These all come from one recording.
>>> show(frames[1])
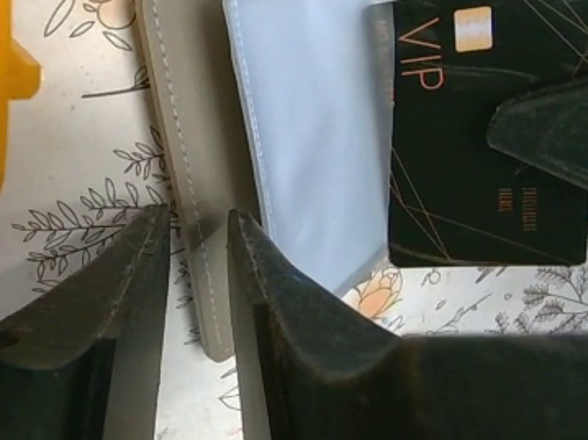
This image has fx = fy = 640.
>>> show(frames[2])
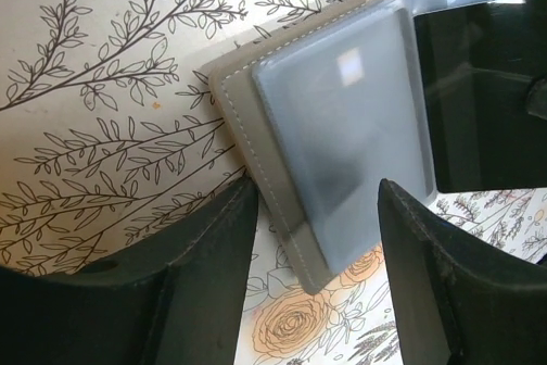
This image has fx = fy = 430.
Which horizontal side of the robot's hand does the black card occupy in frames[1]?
right
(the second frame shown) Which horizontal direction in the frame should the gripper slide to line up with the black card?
right
